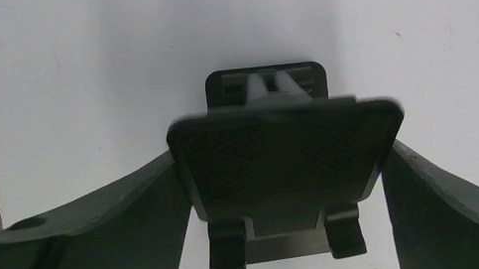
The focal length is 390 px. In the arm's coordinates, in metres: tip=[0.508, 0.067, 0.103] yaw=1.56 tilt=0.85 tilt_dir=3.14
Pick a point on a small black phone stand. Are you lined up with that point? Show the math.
Small black phone stand: pixel (285, 160)
Going straight down, the gripper lands at: (291, 148)
Error right in the picture ≈ -0.001 m
Error up in the picture ≈ 0.001 m
Picture right, in the arm's axes = (cos(yaw), sin(yaw)) = (cos(1.56), sin(1.56)) = (0.011, 1.000)
Picture up, in the arm's axes = (-sin(yaw), cos(yaw)) = (-1.000, 0.011)
Move = error right × picture right + error up × picture up = -0.001 × (0.011, 1.000) + 0.001 × (-1.000, 0.011) = (-0.001, -0.001) m
Target = tip + move = (0.508, 0.067) + (-0.001, -0.001) = (0.507, 0.066) m
Length of the move = √((-0.001)² + (-0.001)²) = 0.001 m
Lined up (within 0.02 m)? 0.001 < 0.02, so yes
